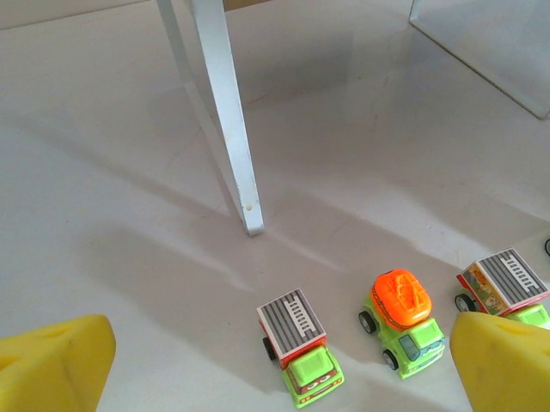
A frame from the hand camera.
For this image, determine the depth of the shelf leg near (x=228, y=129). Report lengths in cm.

Roughly 16.7 cm from the viewpoint.

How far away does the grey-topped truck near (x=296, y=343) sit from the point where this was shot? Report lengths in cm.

Looks like 16.4 cm.

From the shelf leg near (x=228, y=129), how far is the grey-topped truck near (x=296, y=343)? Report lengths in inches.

Approximately 4.3 in.

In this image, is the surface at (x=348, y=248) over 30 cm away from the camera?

nope

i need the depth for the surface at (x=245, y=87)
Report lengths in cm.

It's roughly 34.9 cm from the lens.

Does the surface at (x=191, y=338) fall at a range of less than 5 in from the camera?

nope

